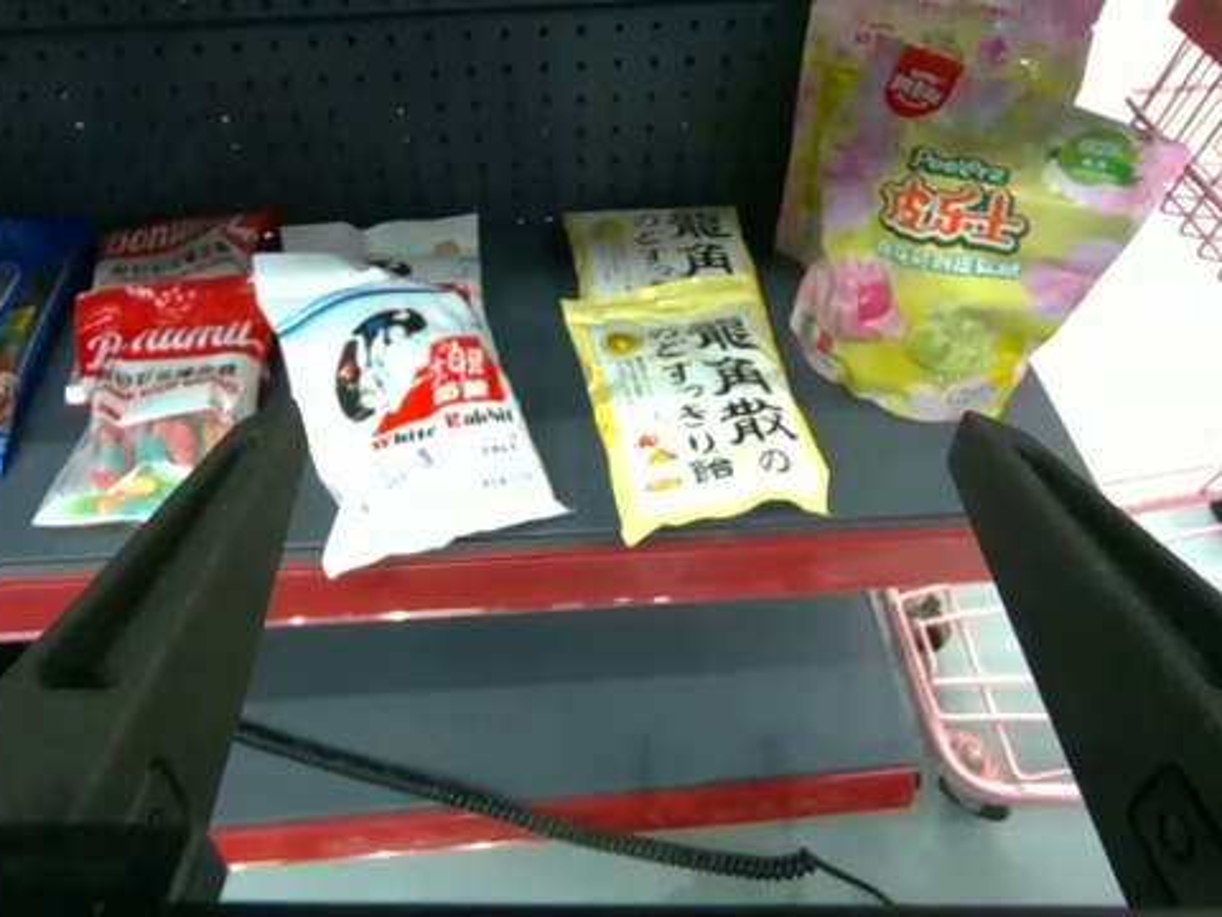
What's the depth of the pink-green bag seen at x=955, y=207 in this frame? Give it in centimetres.
44 cm.
Does the width of the yellow bag seen at x=701, y=370 exceed 8 cm?
Yes.
how far is it the white bag seen at x=406, y=383 to the yellow bag seen at x=701, y=370
Give it in centimetres.
18 cm.
